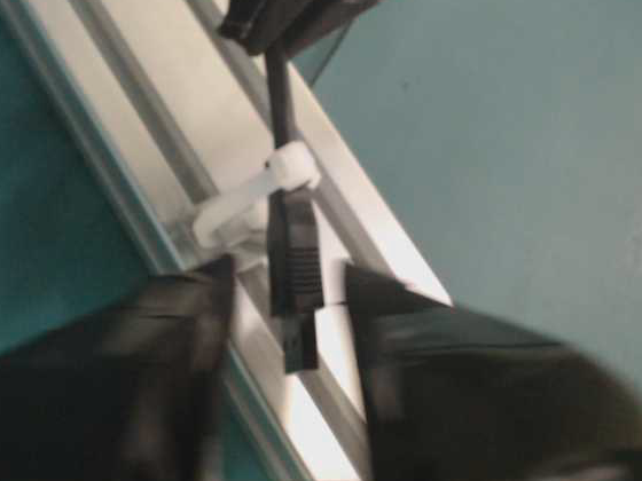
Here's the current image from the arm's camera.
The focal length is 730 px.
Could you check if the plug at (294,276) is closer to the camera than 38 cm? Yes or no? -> yes
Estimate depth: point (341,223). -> 19.4 cm or so.
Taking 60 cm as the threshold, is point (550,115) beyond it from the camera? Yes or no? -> no
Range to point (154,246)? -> Roughly 18.7 cm from the viewpoint.
